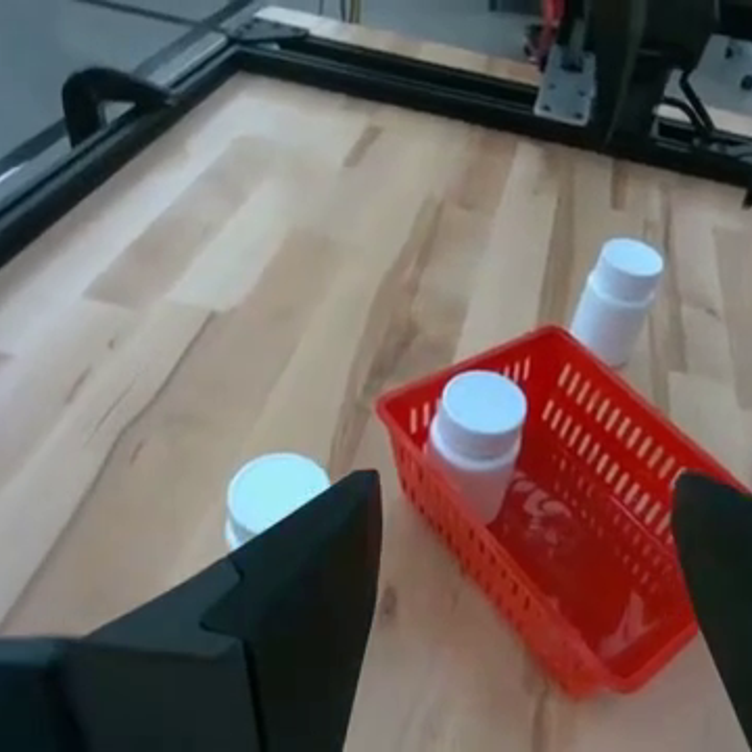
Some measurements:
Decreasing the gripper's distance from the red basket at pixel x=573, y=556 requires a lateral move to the right.
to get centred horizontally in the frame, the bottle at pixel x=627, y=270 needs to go left.
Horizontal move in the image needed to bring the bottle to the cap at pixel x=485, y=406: left.
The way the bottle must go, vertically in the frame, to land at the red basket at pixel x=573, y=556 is down.
